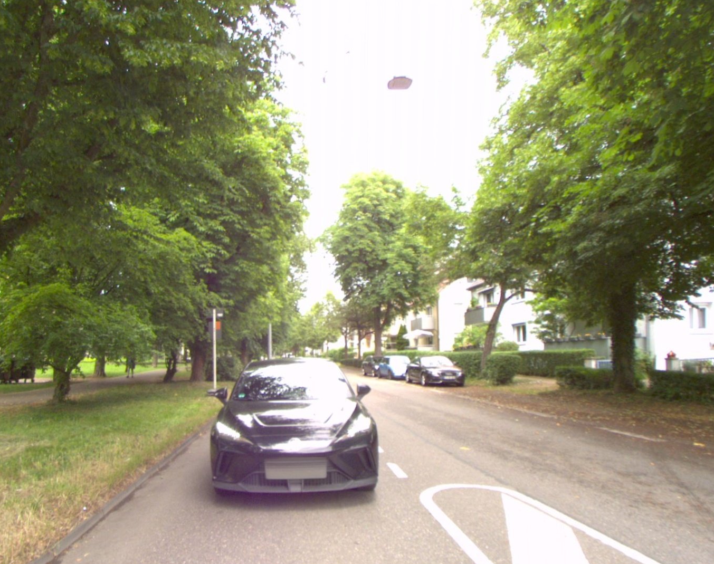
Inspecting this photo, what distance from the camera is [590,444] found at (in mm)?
8703

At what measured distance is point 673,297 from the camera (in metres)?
14.7

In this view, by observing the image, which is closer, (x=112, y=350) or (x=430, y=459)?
(x=430, y=459)

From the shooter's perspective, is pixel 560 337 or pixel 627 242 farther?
pixel 560 337

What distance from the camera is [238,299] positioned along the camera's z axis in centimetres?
1699

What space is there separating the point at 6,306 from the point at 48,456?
491 cm

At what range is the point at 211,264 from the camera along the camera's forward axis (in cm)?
1652

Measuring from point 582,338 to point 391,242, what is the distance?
17.2 m

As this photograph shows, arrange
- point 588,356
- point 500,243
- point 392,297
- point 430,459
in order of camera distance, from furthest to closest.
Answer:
point 392,297 → point 588,356 → point 500,243 → point 430,459

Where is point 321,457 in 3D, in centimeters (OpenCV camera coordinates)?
(-36, 170, 448)

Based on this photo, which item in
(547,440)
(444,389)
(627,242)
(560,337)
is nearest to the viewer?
(547,440)

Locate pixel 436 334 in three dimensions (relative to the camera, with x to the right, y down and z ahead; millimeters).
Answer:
(7417, 5405, 49052)

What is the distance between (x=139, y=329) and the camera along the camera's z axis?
10.8 meters

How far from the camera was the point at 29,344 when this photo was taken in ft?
28.7

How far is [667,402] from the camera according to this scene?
519 inches

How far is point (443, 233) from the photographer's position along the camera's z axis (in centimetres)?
1562

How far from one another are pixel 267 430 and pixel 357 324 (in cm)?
4755

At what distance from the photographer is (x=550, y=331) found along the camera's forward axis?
3119 cm

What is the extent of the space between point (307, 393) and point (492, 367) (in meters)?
16.6

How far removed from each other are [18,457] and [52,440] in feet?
3.91

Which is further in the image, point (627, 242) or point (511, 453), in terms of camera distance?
point (627, 242)

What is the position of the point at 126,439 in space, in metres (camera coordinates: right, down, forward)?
(-4.02, 2.71, 7.56)

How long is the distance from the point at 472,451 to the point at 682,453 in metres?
3.15
